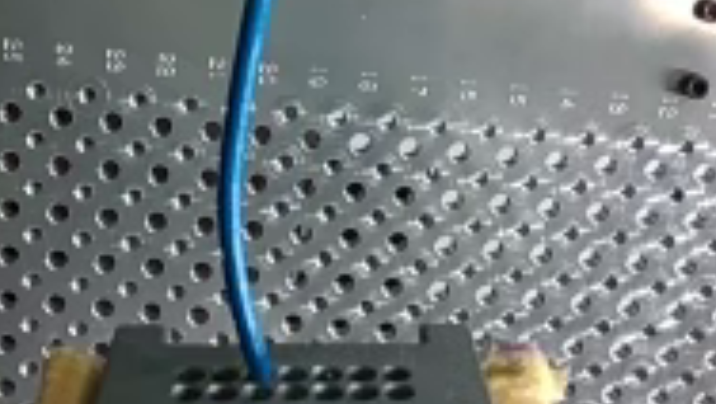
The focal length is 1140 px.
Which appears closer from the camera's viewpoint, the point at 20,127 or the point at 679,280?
the point at 20,127

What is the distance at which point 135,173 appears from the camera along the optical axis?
456 mm

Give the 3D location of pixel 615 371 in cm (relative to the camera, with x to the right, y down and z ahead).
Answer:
(10.9, 7.2, 49.6)

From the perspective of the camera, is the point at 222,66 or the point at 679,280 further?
the point at 679,280

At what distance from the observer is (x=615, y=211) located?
47.5cm

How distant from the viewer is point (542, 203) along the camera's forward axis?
1.555 feet

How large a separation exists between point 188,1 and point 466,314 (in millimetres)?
174

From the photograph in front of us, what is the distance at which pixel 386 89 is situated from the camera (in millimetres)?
454

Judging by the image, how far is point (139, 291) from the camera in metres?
0.470

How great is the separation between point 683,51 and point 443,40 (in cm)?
9.4

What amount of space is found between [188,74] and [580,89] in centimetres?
15.4

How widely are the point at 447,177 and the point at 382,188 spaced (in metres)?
0.026

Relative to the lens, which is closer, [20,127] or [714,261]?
[20,127]

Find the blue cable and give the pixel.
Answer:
(241, 116)

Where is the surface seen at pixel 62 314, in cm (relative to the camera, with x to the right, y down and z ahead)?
(-12.3, 4.7, 47.1)

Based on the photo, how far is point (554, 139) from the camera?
0.465 m

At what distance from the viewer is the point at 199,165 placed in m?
0.457

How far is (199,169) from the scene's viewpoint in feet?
1.501
